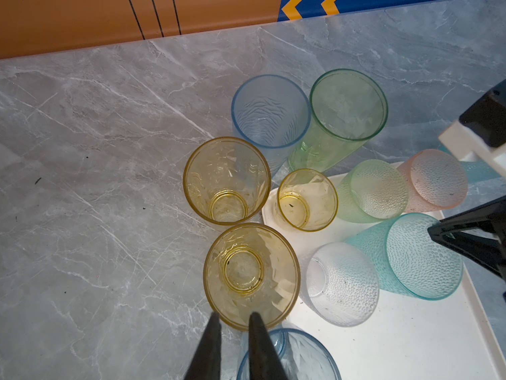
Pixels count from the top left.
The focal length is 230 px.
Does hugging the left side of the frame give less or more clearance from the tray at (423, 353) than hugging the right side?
more
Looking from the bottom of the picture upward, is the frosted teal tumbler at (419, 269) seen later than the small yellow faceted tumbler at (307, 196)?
no
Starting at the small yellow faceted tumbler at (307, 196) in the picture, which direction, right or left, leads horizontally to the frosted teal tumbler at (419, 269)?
right
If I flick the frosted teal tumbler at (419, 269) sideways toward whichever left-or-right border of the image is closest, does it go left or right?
right
